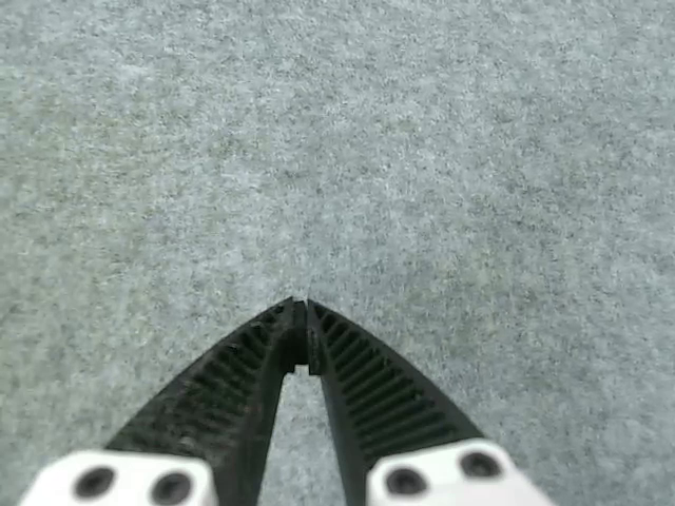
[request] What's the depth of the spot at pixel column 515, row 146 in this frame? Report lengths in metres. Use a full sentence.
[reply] The estimated depth of the spot at pixel column 515, row 146 from the camera is 0.228 metres.
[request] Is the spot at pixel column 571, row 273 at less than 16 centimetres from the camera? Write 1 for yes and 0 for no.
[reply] 0
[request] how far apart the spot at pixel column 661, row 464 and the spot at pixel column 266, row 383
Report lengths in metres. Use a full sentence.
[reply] The actual distance between the spot at pixel column 661, row 464 and the spot at pixel column 266, row 383 is close to 0.178 metres.
